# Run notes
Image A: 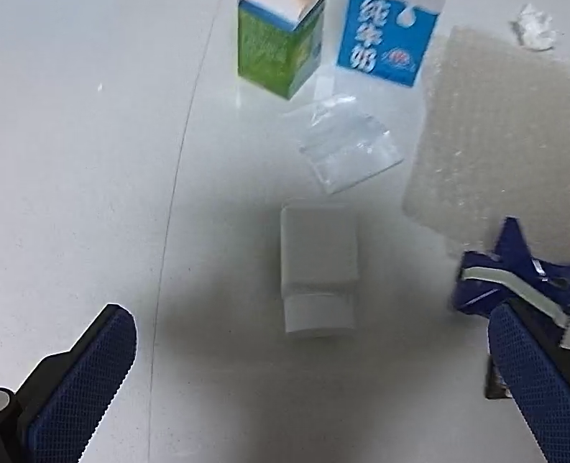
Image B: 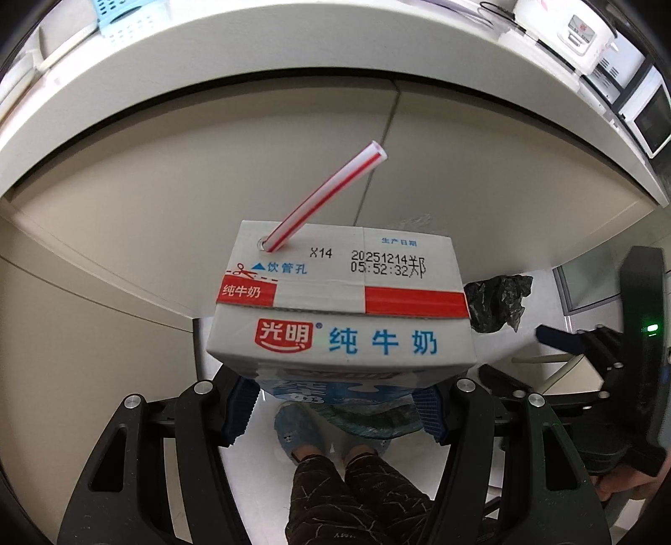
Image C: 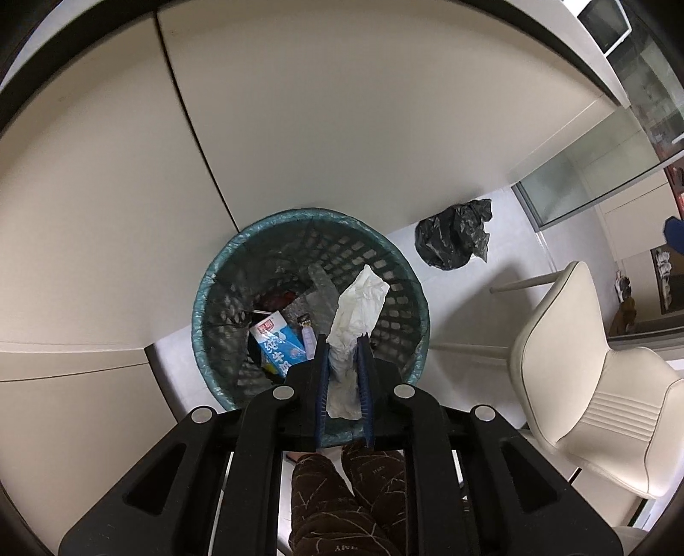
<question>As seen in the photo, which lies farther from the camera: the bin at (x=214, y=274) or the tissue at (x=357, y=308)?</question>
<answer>bin</answer>
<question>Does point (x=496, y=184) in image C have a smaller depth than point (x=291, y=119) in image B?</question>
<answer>No</answer>
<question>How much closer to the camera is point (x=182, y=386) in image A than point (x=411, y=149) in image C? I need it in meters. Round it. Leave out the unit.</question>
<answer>0.06</answer>
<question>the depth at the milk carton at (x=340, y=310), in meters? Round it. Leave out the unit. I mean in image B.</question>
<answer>0.06</answer>
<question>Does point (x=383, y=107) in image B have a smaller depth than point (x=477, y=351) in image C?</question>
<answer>Yes</answer>
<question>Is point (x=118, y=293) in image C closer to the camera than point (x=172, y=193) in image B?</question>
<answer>No</answer>
